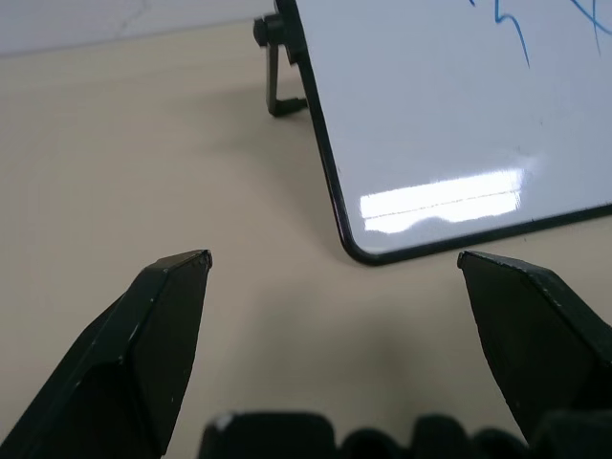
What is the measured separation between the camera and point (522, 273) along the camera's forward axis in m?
0.077

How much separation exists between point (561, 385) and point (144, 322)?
7.4cm

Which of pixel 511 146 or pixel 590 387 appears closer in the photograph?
pixel 590 387

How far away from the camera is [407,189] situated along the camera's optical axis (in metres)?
0.159

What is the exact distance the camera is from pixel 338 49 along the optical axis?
17.1 centimetres

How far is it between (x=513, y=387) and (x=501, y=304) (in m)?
0.017

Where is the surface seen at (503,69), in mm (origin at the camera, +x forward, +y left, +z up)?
(172, -91, 76)

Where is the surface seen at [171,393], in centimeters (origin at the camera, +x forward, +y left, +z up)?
(7.3, 2.6, -3.1)

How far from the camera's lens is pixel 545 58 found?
0.175 metres

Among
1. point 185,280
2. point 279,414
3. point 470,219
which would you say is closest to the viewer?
point 279,414

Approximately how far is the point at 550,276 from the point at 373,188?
91 millimetres

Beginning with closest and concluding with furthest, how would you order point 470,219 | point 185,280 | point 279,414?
1. point 279,414
2. point 185,280
3. point 470,219

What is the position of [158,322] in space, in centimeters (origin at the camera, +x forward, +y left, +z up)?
(6.8, 2.7, -1.6)

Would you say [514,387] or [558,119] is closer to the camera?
[514,387]

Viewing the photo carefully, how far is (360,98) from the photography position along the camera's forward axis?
0.167m

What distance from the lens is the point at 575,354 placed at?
63mm

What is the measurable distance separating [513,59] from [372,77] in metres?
0.068

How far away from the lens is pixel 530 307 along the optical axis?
0.241 feet

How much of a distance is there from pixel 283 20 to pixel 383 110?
62mm

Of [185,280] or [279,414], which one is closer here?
[279,414]

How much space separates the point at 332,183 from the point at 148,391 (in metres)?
0.113

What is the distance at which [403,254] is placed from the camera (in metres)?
0.152

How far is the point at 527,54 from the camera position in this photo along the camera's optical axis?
0.174 m
